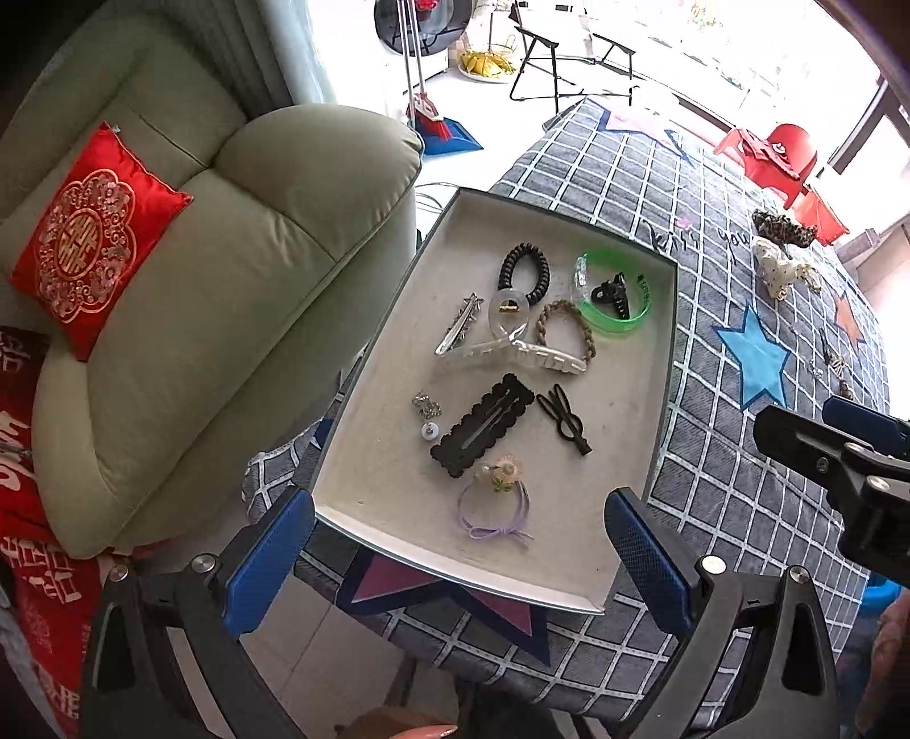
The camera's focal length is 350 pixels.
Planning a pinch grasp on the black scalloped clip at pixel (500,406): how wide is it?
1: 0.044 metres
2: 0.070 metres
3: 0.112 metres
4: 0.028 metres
4
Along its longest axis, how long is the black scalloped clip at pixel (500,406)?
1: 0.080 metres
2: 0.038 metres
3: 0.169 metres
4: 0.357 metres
1
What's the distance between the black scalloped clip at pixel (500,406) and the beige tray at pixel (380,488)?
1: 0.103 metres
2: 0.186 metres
1
